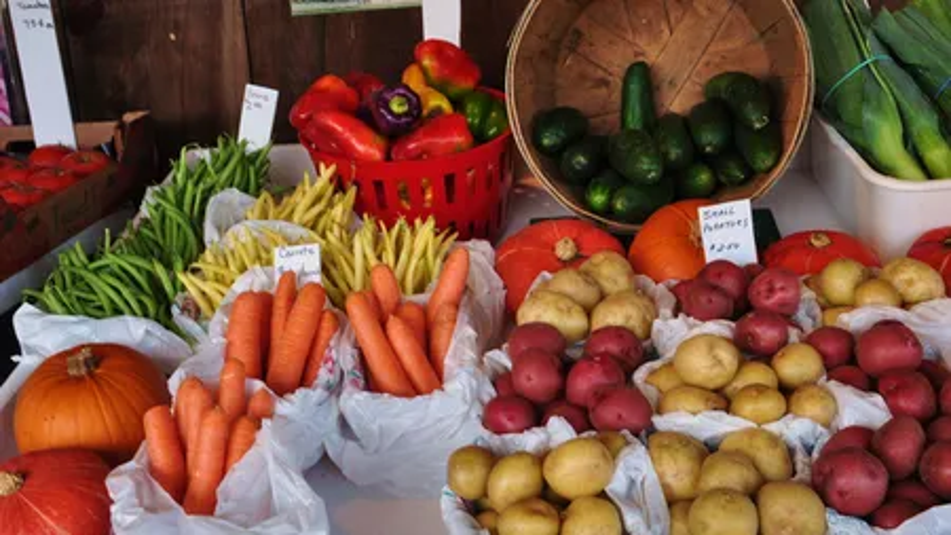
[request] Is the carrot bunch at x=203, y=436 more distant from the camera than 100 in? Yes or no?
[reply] No.
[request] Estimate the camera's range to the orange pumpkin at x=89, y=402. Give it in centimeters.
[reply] 157.9
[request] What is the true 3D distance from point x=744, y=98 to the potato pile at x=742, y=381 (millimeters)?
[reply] 591
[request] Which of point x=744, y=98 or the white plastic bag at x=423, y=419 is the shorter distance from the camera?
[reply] white plastic bag at x=423, y=419
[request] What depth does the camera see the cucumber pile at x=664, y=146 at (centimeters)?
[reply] 195.1
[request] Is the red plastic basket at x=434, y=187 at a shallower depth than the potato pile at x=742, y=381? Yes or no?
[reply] No.
